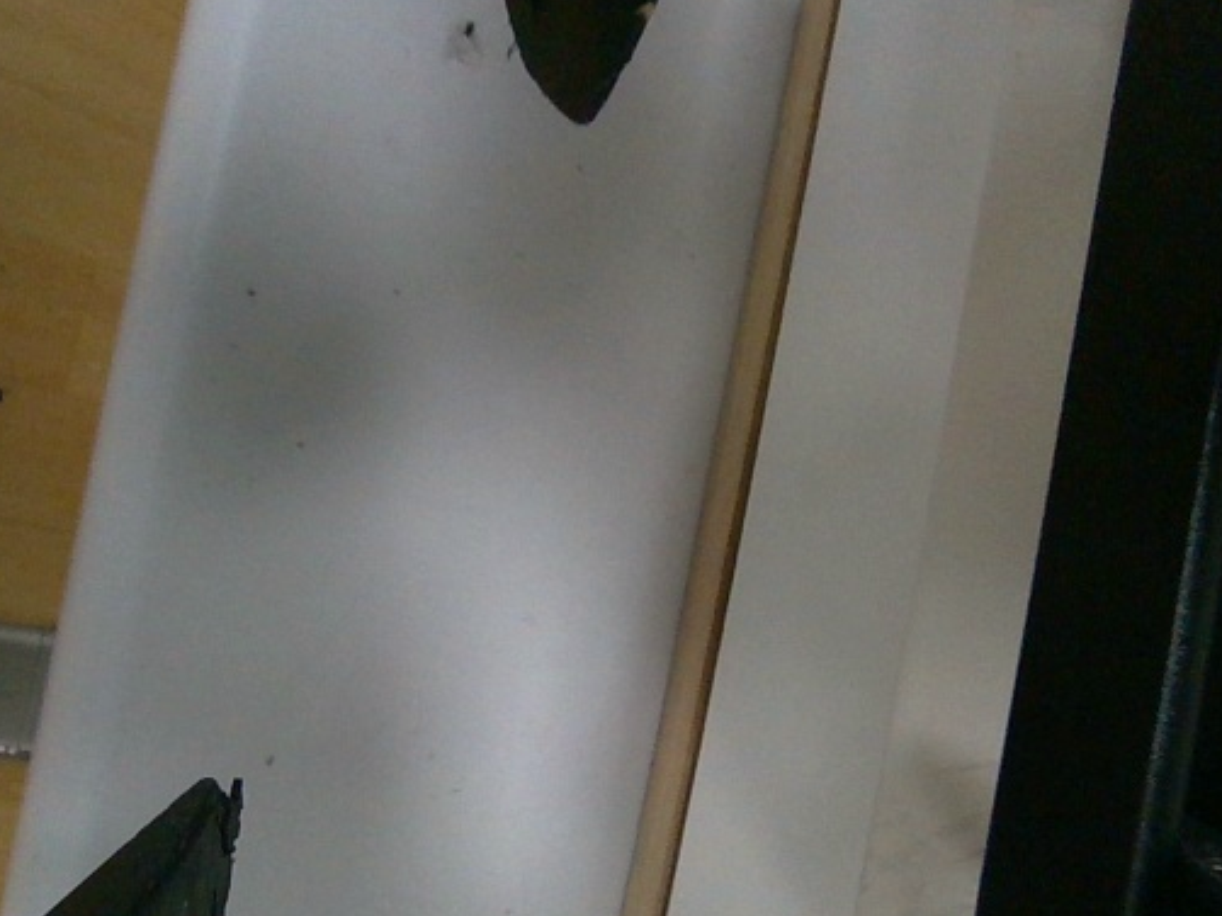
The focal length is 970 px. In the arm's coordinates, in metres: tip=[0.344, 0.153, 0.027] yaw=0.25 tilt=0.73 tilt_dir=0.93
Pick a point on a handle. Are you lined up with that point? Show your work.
Handle: pixel (1143, 581)
Going straight down, the gripper lands at: (195, 623)
Gap right in the image ≈ 0.025 m
Gap up in the image ≈ 0.024 m
Image right, in the arm's axes = (cos(yaw), sin(yaw)) = (cos(0.25), sin(0.25)) = (0.969, 0.247)
Image up, in the arm's axes = (-sin(yaw), cos(yaw)) = (-0.247, 0.969)
Move = gap right · image right + gap up · image up = 0.025 · (0.969, 0.247) + 0.024 · (-0.247, 0.969) = (0.018, 0.029) m
Target = tip + move = (0.344, 0.153) + (0.018, 0.029) = (0.362, 0.182) m
Length of the move = √(0.018² + 0.029²) = 0.034 m
Lined up (within 0.02 m)? 0.034 ≥ 0.02, so no
